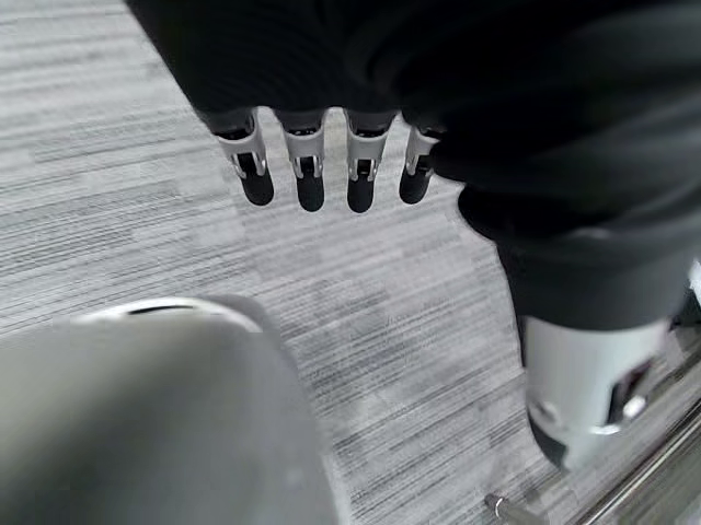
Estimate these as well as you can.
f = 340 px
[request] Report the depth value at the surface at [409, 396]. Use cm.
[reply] Approximately 69.9 cm.
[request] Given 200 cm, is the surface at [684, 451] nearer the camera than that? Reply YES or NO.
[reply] YES.
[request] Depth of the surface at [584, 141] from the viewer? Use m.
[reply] Approximately 0.038 m.
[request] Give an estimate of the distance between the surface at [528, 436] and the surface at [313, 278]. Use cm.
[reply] Approximately 59.8 cm.
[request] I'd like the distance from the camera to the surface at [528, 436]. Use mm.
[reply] Approximately 775 mm.
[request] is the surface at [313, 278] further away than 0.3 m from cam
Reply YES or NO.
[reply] YES.
